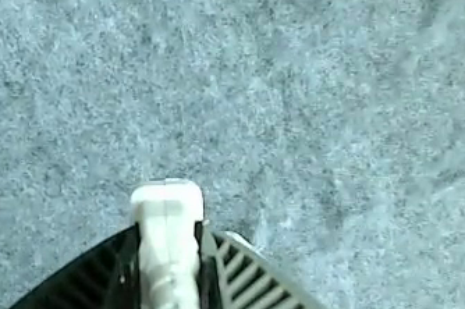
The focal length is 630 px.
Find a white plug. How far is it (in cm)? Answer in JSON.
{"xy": [167, 272], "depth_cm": 12.5}
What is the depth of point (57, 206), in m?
0.200
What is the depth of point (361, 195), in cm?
20.8
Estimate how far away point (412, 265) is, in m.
0.223
